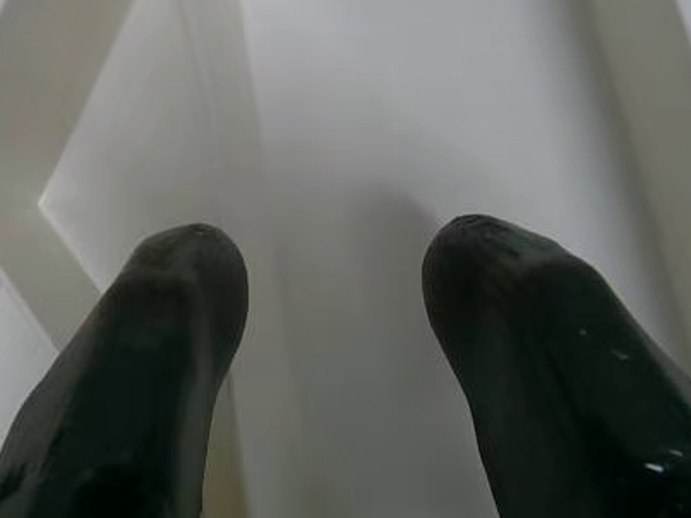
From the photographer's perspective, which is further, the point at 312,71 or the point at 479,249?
the point at 312,71

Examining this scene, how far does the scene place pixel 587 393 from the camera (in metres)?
0.064

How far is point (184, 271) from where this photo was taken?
0.080m

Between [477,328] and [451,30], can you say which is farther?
[451,30]

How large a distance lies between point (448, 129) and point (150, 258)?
0.212 feet

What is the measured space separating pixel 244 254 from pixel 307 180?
0.018 meters

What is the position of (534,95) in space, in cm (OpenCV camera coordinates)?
(3.3, -2.9, 12.5)

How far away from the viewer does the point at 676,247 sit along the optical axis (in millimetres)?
115

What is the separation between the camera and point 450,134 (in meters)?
0.126

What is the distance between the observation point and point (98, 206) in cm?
13.5

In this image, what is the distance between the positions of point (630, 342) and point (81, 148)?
10.9cm

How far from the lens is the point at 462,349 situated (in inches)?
3.56

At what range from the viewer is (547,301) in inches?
2.84

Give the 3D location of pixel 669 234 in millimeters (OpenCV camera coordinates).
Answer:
(51, -4, 115)

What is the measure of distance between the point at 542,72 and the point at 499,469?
7.5 centimetres

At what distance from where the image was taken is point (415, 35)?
0.425ft

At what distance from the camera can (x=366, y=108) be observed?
0.128 meters

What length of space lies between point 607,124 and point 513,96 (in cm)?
1.6

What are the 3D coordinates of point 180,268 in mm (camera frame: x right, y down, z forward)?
(-19, 1, 80)

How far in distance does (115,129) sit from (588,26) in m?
0.092

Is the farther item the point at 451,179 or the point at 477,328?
the point at 451,179
